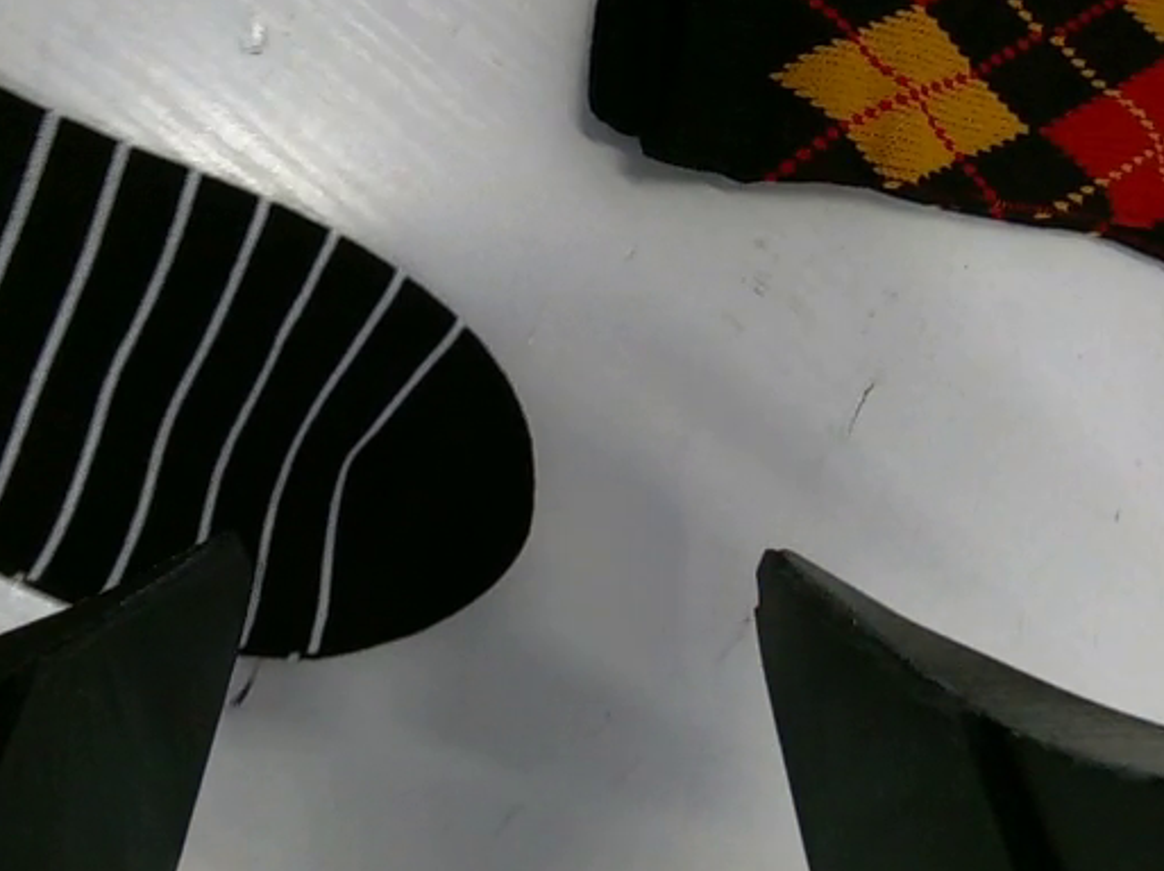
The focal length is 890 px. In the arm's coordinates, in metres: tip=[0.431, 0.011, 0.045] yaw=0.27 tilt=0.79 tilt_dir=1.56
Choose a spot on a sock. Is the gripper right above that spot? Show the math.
Sock: pixel (91, 357)
Going straight down, the gripper lands at: (466, 530)
Offset right in the picture: about -0.068 m
Offset up in the picture: about 0.033 m
Picture right, in the arm's axes = (cos(yaw), sin(yaw)) = (cos(0.27), sin(0.27)) = (0.964, 0.267)
Picture up, in the arm's axes = (-sin(yaw), cos(yaw)) = (-0.267, 0.964)
Move = offset right * picture right + offset up * picture up = -0.068 * (0.964, 0.267) + 0.033 * (-0.267, 0.964) = (-0.074, 0.014) m
Target = tip + move = (0.431, 0.011) + (-0.074, 0.014) = (0.357, 0.025) m
Length of the move = sqrt((-0.074)^2 + 0.014^2) = 0.075 m
Lined up (within 0.02 m)? 0.075 >= 0.02, so no
